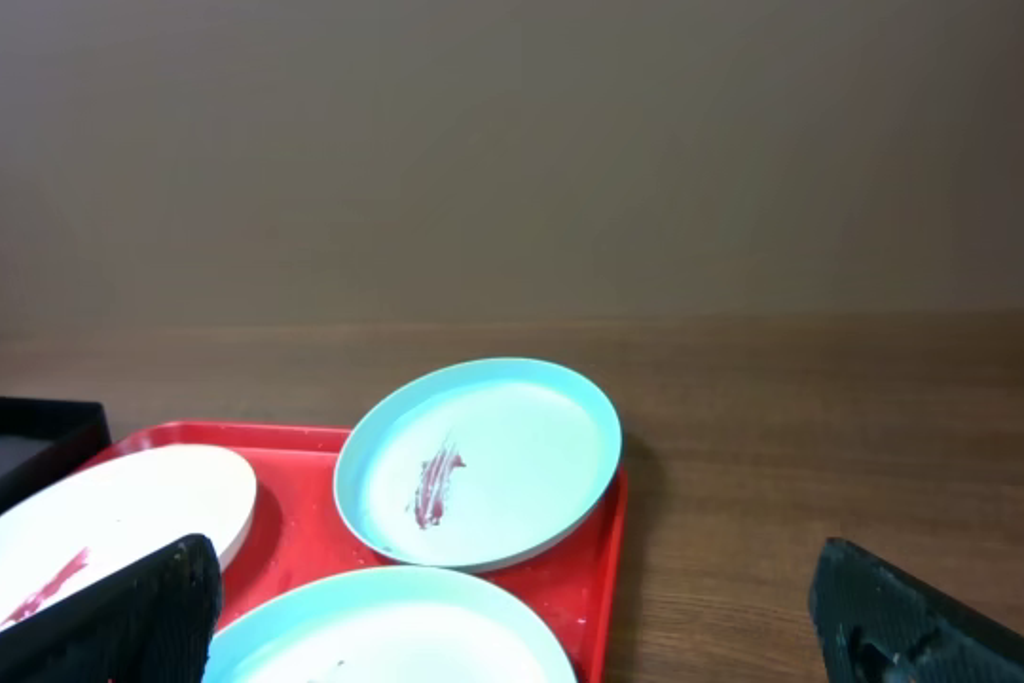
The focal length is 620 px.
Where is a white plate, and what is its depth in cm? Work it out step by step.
Position in the image: (418, 625)
Edges: (232, 625), (543, 625)
Apparent size = 543 − 232 = 311 px
Real size ≈ 14.7 cm
Distance = focal length × real size / apparent size = 620 × 14.7 / 311 = 29.3 cm
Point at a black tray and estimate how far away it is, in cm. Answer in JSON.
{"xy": [69, 424], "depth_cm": 49.4}
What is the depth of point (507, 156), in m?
0.559
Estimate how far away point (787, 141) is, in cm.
50.4
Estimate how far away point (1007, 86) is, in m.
0.457
